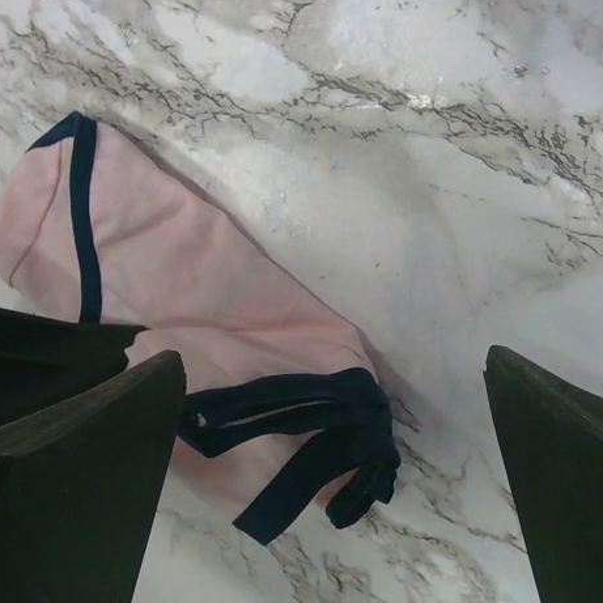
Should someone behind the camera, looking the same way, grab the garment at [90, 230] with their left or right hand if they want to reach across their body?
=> Right
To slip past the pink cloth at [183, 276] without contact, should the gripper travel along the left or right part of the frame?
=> Right
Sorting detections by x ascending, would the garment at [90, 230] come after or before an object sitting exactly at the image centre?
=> Before
